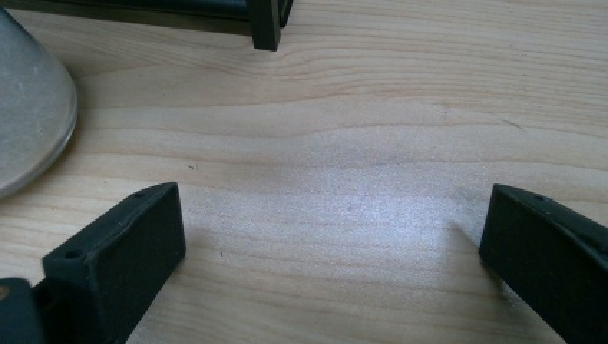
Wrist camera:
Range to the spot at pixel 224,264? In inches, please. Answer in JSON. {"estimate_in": 5.0}
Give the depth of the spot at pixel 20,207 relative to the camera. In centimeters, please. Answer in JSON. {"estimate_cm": 14.1}
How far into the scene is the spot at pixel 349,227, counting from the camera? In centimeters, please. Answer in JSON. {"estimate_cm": 13.1}
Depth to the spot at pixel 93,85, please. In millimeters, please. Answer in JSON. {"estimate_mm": 166}
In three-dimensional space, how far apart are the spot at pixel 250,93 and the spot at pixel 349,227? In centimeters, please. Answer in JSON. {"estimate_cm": 8.3}
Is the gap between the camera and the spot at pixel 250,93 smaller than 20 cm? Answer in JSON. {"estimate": true}
